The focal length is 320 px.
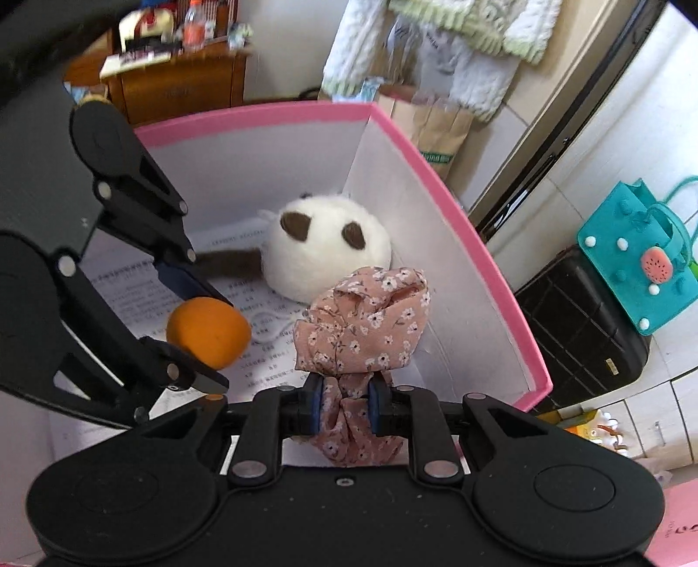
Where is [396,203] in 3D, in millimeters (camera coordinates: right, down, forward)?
(34, -65, 203)

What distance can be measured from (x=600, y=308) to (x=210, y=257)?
728 millimetres

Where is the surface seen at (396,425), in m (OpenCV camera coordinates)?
(0.017, 0.039, 0.097)

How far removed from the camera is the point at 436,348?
19.8 cm

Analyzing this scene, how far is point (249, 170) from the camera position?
0.203m

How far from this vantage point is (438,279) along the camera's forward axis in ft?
0.602

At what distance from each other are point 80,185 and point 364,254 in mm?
153

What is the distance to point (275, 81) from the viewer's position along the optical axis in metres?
1.138

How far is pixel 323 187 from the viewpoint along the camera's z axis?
25.0 cm

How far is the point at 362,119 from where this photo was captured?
0.198 metres

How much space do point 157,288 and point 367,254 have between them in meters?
0.155

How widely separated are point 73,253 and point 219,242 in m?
0.163

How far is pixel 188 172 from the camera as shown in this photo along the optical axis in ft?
0.595

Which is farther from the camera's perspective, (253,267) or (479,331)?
(253,267)

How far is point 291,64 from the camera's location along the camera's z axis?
3.574 ft

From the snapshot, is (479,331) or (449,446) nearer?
(449,446)

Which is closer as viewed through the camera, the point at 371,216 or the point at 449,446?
the point at 449,446

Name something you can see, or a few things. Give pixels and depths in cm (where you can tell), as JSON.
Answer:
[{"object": "pink floral cloth", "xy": [366, 318], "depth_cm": 12.6}, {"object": "plush", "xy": [323, 257], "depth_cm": 18.9}, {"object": "teal bag", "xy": [641, 266]}, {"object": "black suitcase", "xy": [579, 332], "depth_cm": 60.0}, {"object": "ball", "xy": [207, 325], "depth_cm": 14.8}]
